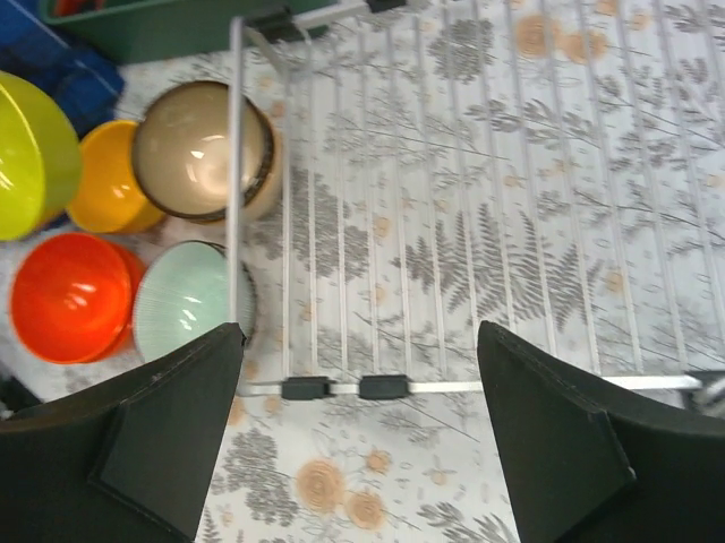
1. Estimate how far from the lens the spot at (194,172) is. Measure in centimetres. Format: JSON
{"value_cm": 39}
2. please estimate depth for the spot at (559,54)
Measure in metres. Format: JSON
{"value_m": 0.36}
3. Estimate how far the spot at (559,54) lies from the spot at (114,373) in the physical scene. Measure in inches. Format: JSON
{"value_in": 20}
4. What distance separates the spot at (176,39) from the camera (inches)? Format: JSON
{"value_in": 18}
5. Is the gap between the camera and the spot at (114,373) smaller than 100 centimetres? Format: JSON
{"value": true}
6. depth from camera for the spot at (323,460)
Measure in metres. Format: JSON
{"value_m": 0.36}
